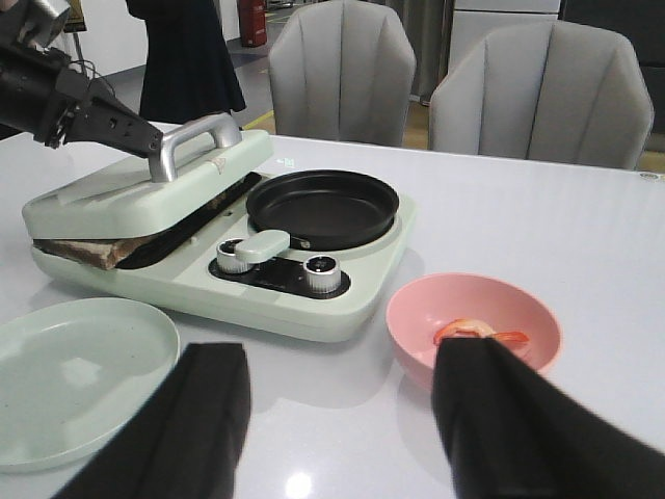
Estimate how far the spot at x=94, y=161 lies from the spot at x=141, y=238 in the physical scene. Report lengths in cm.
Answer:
roughly 46.3 cm
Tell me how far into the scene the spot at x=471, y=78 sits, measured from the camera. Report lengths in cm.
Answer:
roughly 124.5 cm
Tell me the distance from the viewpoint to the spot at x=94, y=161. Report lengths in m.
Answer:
roughly 0.876 m
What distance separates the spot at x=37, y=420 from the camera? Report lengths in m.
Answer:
roughly 0.387 m
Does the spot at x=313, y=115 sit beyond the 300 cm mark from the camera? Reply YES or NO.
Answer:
NO
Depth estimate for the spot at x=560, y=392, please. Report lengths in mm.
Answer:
roughly 80 mm
